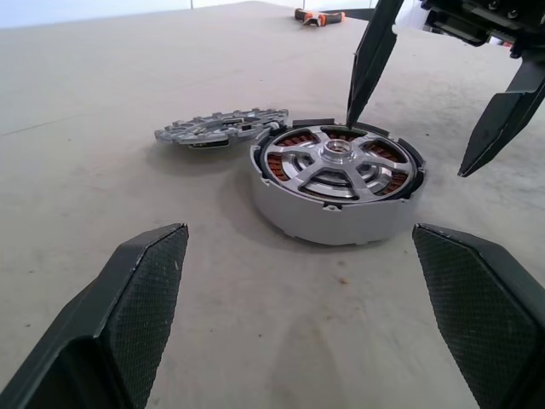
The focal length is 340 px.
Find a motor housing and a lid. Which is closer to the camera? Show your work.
Motor housing: at (332, 226), depth ≈ 15.4 cm
Lid: at (219, 129), depth ≈ 21.8 cm
Compare the depths: 15.4 < 21.8
Closer to the camera: motor housing
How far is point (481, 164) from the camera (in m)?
0.189
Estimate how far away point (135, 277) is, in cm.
6.6
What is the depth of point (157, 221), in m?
0.179
